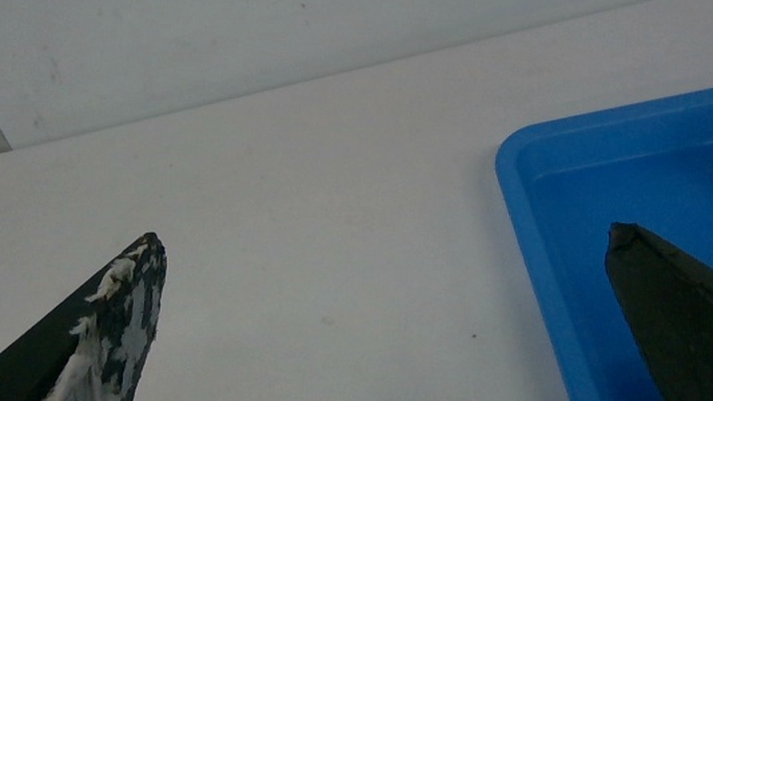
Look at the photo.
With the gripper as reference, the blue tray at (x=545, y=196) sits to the right.
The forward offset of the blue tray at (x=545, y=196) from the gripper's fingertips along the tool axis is 21.4 cm.
